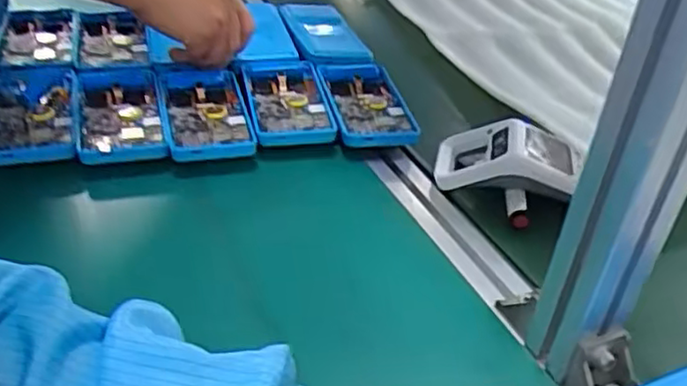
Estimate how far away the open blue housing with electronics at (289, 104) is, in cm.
65.7
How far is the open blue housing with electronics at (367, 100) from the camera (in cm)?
67.1
